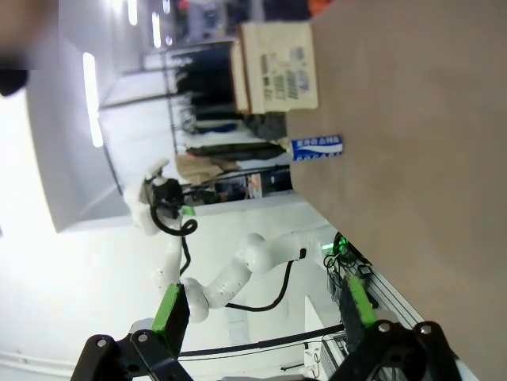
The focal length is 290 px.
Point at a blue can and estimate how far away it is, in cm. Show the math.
Location: (309, 148)
Edges: (315, 137), (317, 158)
Apparent span = sqrt((317 - 315)^2 + (158 - 137)^2) = 21 px
Actual span ≈ 4.9 cm
Depth = focal length * actual span / apparent span = 290 * 4.9 / 21 = 67.7 cm
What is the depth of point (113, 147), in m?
2.178
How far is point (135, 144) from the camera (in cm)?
220.1
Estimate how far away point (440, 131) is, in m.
0.334
